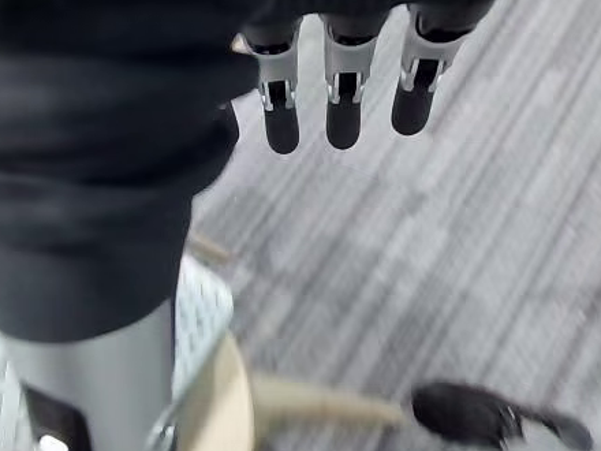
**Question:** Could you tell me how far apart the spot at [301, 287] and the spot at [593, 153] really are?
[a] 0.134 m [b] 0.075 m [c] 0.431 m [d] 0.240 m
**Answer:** c

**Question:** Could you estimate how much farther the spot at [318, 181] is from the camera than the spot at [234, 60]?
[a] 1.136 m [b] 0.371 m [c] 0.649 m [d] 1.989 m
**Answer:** c

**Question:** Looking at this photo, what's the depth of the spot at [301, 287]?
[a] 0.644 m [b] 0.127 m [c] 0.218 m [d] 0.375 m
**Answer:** a

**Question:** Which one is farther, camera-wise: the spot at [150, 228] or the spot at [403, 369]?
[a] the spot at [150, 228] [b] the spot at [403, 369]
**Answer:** b

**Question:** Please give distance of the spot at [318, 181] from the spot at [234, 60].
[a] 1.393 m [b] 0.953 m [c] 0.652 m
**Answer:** c

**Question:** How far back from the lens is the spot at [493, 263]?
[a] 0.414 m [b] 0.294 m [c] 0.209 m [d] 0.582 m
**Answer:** d

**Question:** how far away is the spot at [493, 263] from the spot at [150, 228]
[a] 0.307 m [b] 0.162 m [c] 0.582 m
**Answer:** c

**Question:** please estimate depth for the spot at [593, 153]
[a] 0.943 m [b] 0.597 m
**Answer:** b

